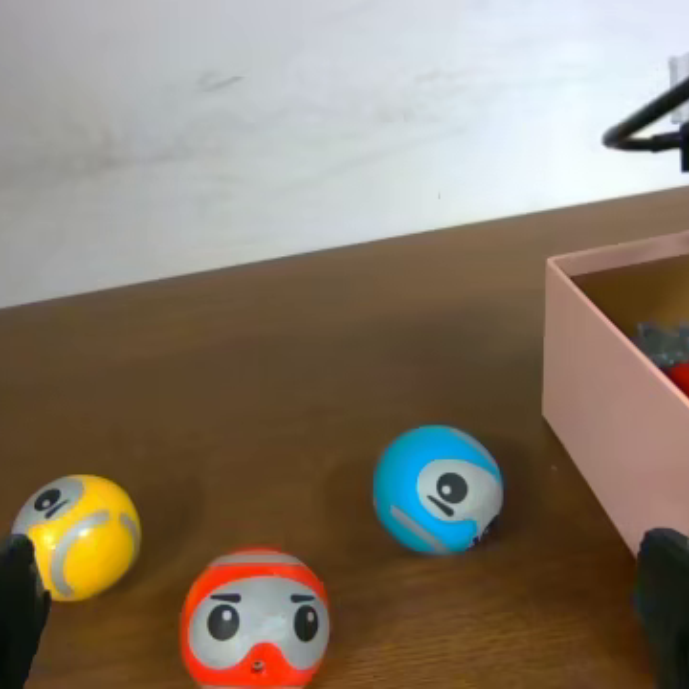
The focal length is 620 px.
### If I want to set a napkin beside the blue ball seen at (439,485) on the side facing the yellow ball seen at (77,519), which side of the blue ball seen at (439,485) is that in the image, right or left?
A: right B: left
B

### Would moving the yellow ball seen at (77,519) rightward in the camera view bring it horizontally closer to the blue ball seen at (439,485)?
A: no B: yes
B

